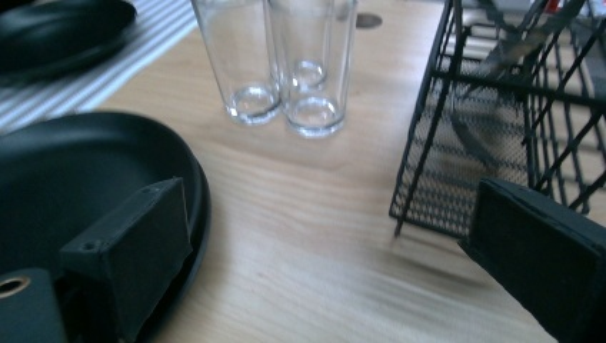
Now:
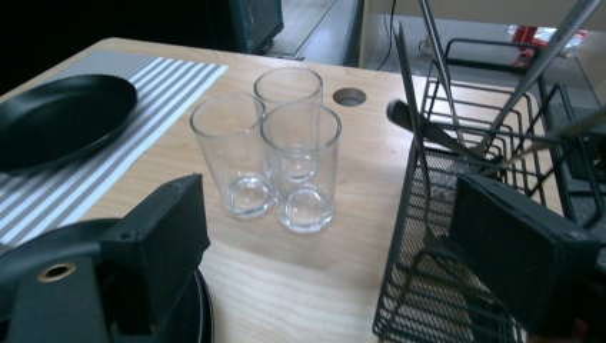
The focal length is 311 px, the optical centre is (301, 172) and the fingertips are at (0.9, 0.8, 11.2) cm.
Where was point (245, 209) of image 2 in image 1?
[248, 116]
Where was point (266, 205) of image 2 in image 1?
[272, 112]
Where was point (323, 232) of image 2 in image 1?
[333, 137]
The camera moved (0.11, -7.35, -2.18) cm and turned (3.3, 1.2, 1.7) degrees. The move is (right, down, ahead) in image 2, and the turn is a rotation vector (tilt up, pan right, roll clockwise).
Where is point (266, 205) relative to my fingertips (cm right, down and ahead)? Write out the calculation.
Same point in image 1: (272, 112)
Lens distortion: small
Without the rotation = (272, 112) rotated by (-3.3, -1.2, -1.7) degrees = (264, 131)
Disparity in y = 131 - 205 = -74 px
Pixels from centre = 131 - 172 = -41 px
Depth = (focal length * move down - pixels from centre * move ahead) / disparity = (311 * (-7.35) - (-41) * (-2.18)) / (-74) = (-2285.85 - 89.38) / (-74) = -2375.23 / (-74) = 32.1 cm
Right of the camera = (x - centre x) * depth / focal length = (266 - 301) * 32.1 / 311 = -3.6 cm
Down from the camera = (y - centre y) * depth / focal length = (205 - 172) * 32.1 / 311 = 3.4 cm
Offset = (right, down, depth) - fingertips = (-3.6, 3.4, 32.1) - (0.9, 0.8, 11.2) = (-4.5, 2.6, 20.9) cm
Between the fingers? no
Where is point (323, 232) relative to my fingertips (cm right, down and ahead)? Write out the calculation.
Same point in image 1: (333, 137)
Lens distortion: small
Without the rotation = (333, 137) rotated by (-3.3, -1.2, -1.7) degrees = (326, 154)
Disparity in y = 154 - 232 = -78 px
Pixels from centre = 154 - 172 = -18 px
Depth = (focal length * move down - pixels from centre * move ahead) / disparity = (311 * (-7.35) - (-18) * (-2.18)) / (-78) = (-2285.85 - 39.24) / (-78) = -2325.09 / (-78) = 29.8 cm
Right of the camera = (x - centre x) * depth / focal length = (323 - 301) * 29.8 / 311 = 2.1 cm
Down from the camera = (y - centre y) * depth / focal length = (232 - 172) * 29.8 / 311 = 5.7 cm
Offset = (right, down, depth) - fingertips = (2.1, 5.7, 29.8) - (0.9, 0.8, 11.2) = (1.2, 4.9, 18.6) cm
Between the fingers? no
